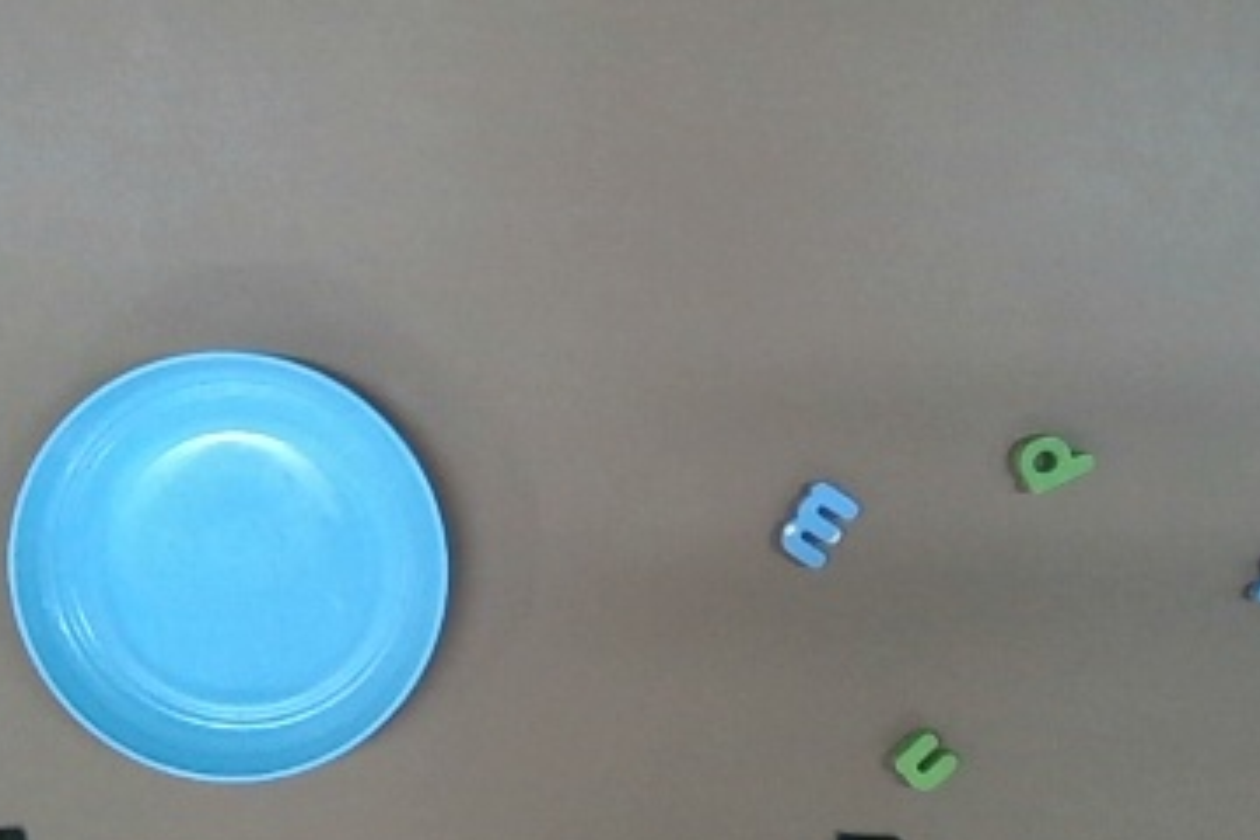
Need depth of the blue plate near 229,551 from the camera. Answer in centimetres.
I'd say 63.1 centimetres.
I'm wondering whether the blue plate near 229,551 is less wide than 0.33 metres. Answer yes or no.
yes
